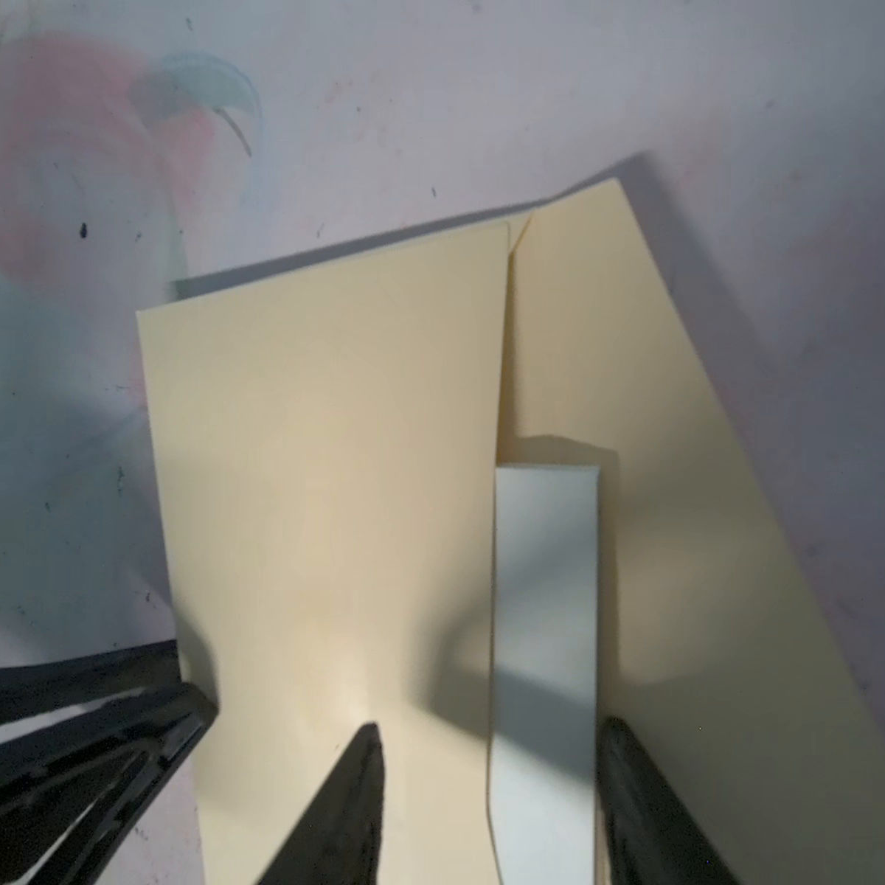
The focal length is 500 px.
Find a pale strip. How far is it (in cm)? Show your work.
Position in the image: (546, 613)
Endpoints: (492, 674), (597, 675)
Size in pixels = sqrt((597 - 492)^2 + (675 - 674)^2) = 105 px
Actual size: about 2.0 cm
Depth = focal length * actual size / size in pixels = 500 * 2.0 / 105 = 9.5 cm
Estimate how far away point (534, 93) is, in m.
0.094
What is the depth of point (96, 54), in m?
0.149
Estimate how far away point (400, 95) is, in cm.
10.6
